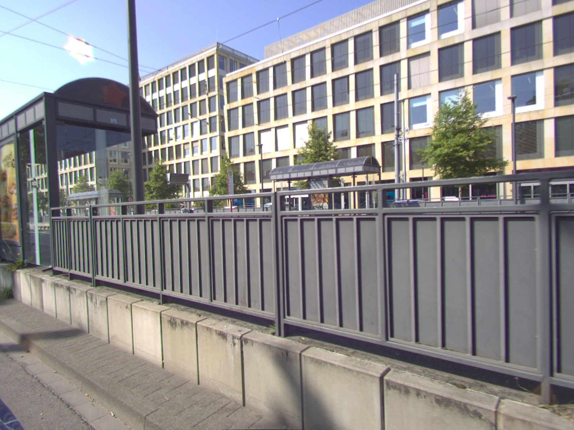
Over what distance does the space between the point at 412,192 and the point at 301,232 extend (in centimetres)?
1336

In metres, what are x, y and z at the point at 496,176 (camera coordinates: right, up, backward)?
(17.32, 3.13, -30.82)

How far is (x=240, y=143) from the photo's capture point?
47909 millimetres

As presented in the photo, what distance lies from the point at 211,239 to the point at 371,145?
2460 cm

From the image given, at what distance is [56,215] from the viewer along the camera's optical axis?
15.3 ft

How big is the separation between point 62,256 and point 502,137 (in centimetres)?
3305

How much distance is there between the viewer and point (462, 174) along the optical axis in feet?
82.9

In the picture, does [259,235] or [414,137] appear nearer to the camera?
[259,235]

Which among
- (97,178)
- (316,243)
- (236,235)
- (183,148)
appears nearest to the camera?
(97,178)

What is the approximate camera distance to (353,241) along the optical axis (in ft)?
45.6

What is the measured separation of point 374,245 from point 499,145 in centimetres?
2421

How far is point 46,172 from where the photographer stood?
489 cm

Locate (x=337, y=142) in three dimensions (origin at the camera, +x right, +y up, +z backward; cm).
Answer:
(543, 779, -3961)

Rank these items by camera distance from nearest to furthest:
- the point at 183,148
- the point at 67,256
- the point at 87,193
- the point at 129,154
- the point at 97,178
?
the point at 129,154 → the point at 97,178 → the point at 67,256 → the point at 87,193 → the point at 183,148

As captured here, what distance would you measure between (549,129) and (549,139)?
0.75m

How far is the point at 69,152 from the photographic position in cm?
866

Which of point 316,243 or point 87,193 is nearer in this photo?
point 316,243

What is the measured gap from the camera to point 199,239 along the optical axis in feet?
59.8

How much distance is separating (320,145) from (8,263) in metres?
28.5

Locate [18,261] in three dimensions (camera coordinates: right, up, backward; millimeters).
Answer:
(-4529, -771, -5769)

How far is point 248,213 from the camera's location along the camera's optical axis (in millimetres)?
2546

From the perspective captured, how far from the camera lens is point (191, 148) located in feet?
235
